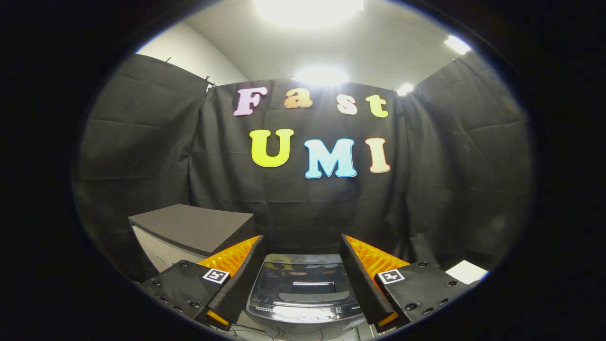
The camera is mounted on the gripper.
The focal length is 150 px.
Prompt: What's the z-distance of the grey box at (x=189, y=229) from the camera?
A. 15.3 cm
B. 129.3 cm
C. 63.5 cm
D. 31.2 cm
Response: D

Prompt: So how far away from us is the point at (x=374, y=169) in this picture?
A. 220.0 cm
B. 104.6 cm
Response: B

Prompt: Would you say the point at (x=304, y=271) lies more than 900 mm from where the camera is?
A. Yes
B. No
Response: B

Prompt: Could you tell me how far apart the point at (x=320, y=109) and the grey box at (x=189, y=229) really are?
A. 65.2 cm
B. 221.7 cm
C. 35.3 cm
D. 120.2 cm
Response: D

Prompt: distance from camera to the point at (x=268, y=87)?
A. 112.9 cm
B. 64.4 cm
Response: A

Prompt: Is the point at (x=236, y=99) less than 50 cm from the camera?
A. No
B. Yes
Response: A

